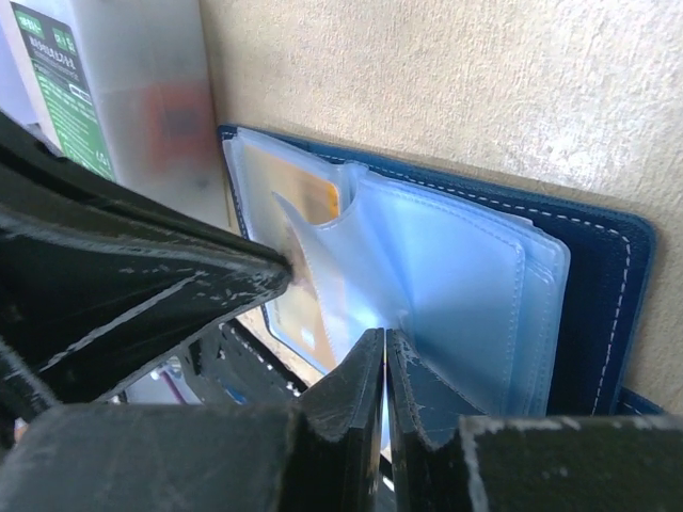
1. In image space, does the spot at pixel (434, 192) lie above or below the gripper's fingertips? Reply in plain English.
In the picture, the spot at pixel (434, 192) is above the gripper's fingertips.
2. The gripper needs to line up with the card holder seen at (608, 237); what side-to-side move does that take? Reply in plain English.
Probably 1.7 inches right.
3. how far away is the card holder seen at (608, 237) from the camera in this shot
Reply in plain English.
3.5 inches or so.
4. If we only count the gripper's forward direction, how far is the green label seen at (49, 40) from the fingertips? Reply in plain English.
Something like 3.6 inches.
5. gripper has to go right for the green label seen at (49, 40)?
No
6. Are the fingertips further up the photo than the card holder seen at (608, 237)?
No.
